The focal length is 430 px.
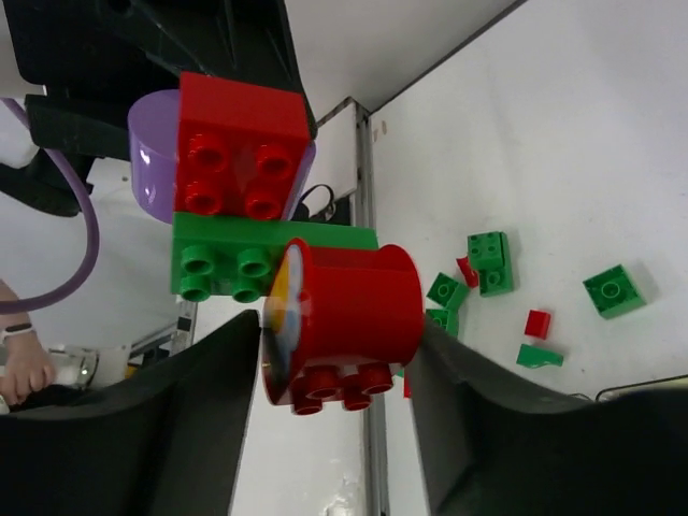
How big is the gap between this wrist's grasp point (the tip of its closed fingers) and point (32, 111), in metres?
0.157

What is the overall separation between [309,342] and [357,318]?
0.043 ft

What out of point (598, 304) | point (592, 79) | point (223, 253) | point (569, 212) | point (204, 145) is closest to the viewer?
point (204, 145)

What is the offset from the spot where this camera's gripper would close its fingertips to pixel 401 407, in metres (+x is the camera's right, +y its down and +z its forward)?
(0.066, 0.142, 0.317)

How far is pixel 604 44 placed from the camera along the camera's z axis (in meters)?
0.434

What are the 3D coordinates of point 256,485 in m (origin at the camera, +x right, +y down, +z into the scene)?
(-0.126, 0.316, 0.594)

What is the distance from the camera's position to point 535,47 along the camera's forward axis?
0.499m

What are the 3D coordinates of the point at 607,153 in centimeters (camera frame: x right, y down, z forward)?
(24.5, -10.1, 39.4)

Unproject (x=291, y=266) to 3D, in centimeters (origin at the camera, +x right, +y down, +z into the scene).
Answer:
(-1.5, 0.1, 11.7)

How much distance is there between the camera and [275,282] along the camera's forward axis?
5.14 inches

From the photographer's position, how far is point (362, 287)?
4.22 inches

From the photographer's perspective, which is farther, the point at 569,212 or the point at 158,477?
the point at 569,212

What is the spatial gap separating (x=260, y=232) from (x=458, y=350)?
0.063 meters

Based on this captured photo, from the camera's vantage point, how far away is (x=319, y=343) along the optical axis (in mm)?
103

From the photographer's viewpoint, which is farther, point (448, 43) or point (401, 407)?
point (448, 43)

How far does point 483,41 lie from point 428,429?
23.51 inches

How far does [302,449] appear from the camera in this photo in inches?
21.72

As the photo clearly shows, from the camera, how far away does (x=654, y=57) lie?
0.392 m

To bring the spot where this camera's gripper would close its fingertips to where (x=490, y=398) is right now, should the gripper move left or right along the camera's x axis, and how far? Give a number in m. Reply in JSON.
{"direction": "right", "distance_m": 0.029}

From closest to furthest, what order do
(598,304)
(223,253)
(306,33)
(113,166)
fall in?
(223,253), (598,304), (113,166), (306,33)

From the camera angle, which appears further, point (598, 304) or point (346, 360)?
point (598, 304)

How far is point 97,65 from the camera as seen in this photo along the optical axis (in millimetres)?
186

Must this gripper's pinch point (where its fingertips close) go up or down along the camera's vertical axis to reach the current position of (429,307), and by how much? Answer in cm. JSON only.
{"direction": "down", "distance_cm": 3.4}

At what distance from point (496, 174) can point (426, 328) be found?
0.407 metres

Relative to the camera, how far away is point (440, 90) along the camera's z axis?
23.55 inches

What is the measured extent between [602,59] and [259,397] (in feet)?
2.036

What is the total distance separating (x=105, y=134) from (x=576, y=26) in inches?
19.77
